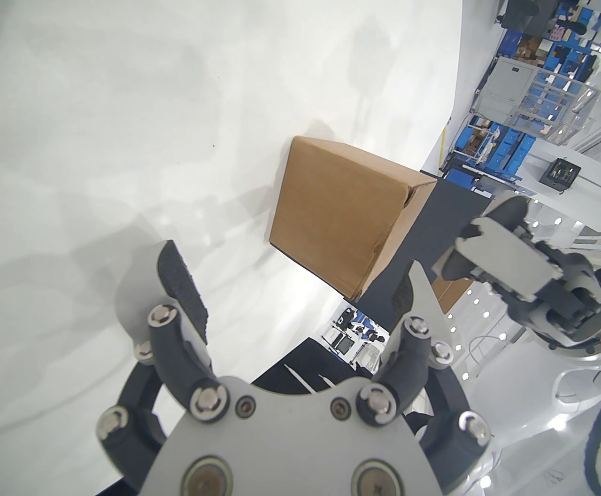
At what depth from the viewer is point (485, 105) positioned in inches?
179.46

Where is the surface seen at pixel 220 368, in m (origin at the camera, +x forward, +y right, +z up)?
(0.259, -0.085, -0.137)

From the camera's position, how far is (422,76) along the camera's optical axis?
0.251m

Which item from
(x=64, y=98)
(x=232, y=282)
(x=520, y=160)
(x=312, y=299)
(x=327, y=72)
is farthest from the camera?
(x=520, y=160)

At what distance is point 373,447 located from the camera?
0.053m

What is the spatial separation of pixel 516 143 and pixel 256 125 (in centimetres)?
808.3

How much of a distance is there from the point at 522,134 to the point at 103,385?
825.1 cm

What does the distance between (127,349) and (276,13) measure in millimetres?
200

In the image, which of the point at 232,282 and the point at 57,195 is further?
the point at 232,282

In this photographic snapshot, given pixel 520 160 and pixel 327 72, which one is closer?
pixel 327 72

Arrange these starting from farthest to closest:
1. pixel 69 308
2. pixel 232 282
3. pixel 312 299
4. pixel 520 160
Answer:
pixel 520 160 > pixel 312 299 > pixel 232 282 > pixel 69 308

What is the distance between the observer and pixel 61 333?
0.096 m

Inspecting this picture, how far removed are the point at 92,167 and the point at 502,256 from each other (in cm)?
23.6

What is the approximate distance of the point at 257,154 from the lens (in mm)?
134

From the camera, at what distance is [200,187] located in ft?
0.380

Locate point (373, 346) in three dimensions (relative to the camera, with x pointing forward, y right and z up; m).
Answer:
(6.576, 2.377, -2.832)

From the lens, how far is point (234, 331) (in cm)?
23.3

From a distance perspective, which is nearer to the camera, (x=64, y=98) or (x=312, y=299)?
(x=64, y=98)

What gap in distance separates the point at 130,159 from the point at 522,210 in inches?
9.52

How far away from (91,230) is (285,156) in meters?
0.118

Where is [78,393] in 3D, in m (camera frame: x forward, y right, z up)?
(0.120, -0.125, -0.083)

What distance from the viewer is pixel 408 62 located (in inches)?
8.29

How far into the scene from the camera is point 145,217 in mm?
102
